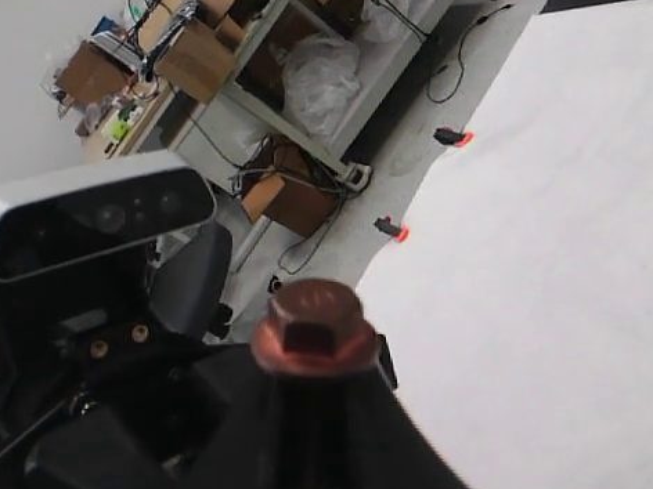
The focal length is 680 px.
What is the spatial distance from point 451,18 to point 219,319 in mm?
1374

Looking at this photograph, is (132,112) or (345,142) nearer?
(345,142)

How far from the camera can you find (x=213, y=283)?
6.497 feet

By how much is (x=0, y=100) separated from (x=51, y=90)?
0.791 feet

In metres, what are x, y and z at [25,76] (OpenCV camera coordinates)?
(-1.469, -0.820, 3.276)

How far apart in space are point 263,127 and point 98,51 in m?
1.00

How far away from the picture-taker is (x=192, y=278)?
2.05m

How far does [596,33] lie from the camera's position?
640mm

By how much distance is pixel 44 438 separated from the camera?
142mm

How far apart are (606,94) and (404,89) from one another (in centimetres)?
198.1

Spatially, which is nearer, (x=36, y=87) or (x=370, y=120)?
(x=370, y=120)

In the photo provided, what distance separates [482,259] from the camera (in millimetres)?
606

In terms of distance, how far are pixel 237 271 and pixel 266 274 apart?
0.28 m

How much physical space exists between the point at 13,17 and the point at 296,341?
11.823ft

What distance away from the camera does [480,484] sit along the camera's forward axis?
1.604ft

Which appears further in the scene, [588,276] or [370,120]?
[370,120]

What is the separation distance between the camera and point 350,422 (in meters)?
0.10

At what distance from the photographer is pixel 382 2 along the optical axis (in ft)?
8.13

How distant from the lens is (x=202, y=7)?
2.04 m

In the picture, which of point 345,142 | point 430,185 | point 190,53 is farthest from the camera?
point 345,142

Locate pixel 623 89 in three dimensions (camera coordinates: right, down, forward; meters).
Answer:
(0.248, -0.130, 0.576)

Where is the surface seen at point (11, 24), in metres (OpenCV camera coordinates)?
(-1.508, -1.057, 3.203)

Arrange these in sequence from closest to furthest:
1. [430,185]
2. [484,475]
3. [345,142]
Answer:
[484,475], [430,185], [345,142]
